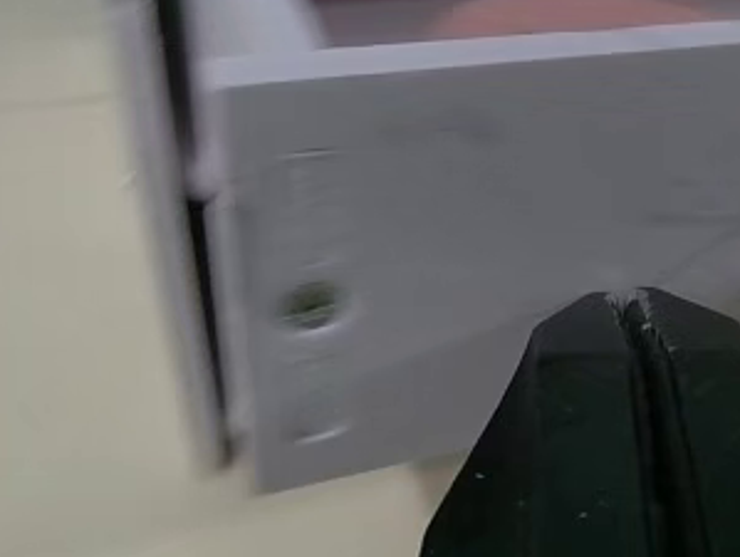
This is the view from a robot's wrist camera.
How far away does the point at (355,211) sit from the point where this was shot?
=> 8.6 cm
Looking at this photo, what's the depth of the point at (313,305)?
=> 9.3 cm
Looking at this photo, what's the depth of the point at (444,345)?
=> 9.8 cm
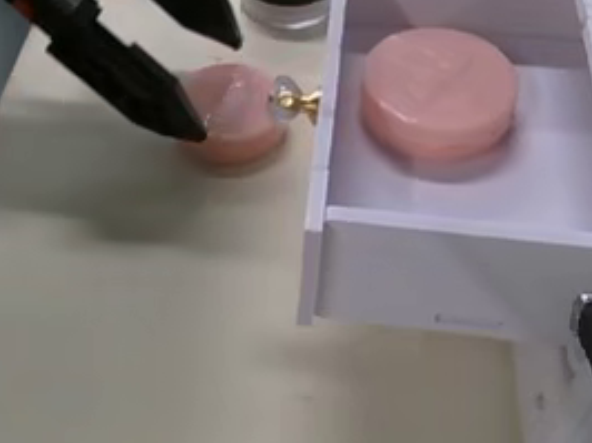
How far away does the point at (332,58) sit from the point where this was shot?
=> 29.2 cm
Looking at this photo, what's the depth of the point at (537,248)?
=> 23.5 cm
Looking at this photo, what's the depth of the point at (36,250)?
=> 36.8 cm
